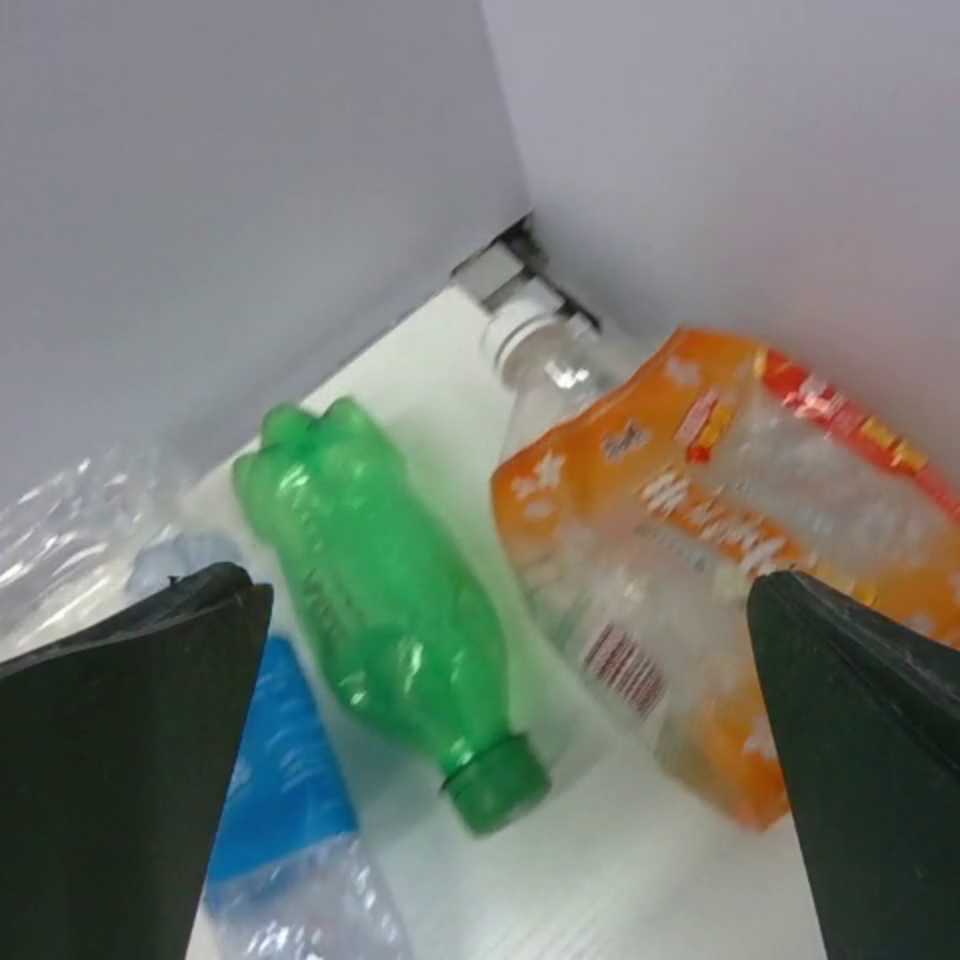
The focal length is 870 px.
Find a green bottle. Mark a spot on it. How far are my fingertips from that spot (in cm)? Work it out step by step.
Where the fingertips would meet: at (504, 585), depth: about 14.9 cm
Green bottle: at (389, 599), depth: about 27.0 cm
Forward = object depth - fingertip depth = 27.0 - 14.9 = 12.1 cm
Right of the fingertips: about -3.8 cm
Down from the fingertips: about 1.9 cm
Total distance = sqrt(forward^2 + right^2 + down^2) = sqrt(12.1^2 + (-3.8)^2 + 1.9^2) = 12.8 cm
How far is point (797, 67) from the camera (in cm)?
21.7
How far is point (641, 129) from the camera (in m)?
0.293
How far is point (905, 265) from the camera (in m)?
0.233
